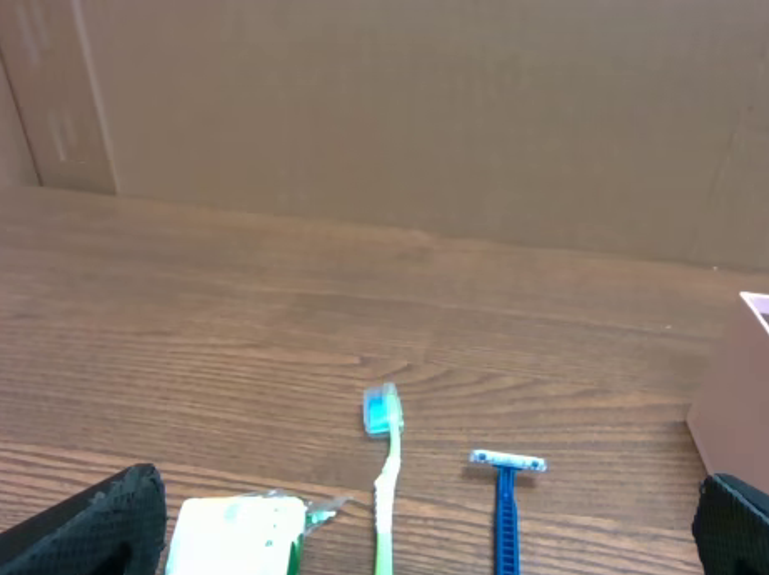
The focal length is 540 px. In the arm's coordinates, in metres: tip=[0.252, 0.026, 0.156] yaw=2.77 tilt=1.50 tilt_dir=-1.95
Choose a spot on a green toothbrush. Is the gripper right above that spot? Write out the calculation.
Green toothbrush: pixel (384, 415)
Where the gripper would land: below the image
Offset right in the image: about -0.015 m
Offset up in the image: about 0.194 m
Image right, in the arm's axes = (cos(yaw), sin(yaw)) = (cos(2.77), sin(2.77)) = (-0.932, 0.363)
Image up, in the arm's axes = (-sin(yaw), cos(yaw)) = (-0.363, -0.932)
Move = offset right * image right + offset up * image up = -0.015 * (-0.932, 0.363) + 0.194 * (-0.363, -0.932) = (-0.056, -0.186) m
New position = tip + move = (0.252, 0.026) + (-0.056, -0.186) = (0.196, -0.160) m
Length of the move = sqrt((-0.056)^2 + (-0.186)^2) = 0.194 m
Lined up (within 0.02 m)? 0.194 >= 0.02, so no
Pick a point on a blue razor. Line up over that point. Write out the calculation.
Blue razor: pixel (509, 464)
Where the gripper would land: below the image
Offset right in the image: about 0.059 m
Offset up in the image: about 0.157 m
Image right, in the arm's axes = (cos(yaw), sin(yaw)) = (cos(2.77), sin(2.77)) = (-0.932, 0.363)
Image up, in the arm's axes = (-sin(yaw), cos(yaw)) = (-0.363, -0.932)
Move = offset right * image right + offset up * image up = 0.059 * (-0.932, 0.363) + 0.157 * (-0.363, -0.932) = (-0.112, -0.125) m
New position = tip + move = (0.252, 0.026) + (-0.112, -0.125) = (0.140, -0.099) m
Length of the move = sqrt((-0.112)^2 + (-0.125)^2) = 0.168 m
Already lined up (within 0.02 m)? 0.168 >= 0.02, so no
